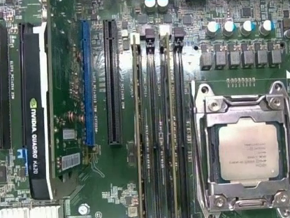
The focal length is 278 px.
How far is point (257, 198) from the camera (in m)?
0.200
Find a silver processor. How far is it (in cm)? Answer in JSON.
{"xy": [247, 150], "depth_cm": 19.9}
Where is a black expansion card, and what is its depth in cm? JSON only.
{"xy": [33, 115], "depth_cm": 13.4}
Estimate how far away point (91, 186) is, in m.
0.202
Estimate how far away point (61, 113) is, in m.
0.145
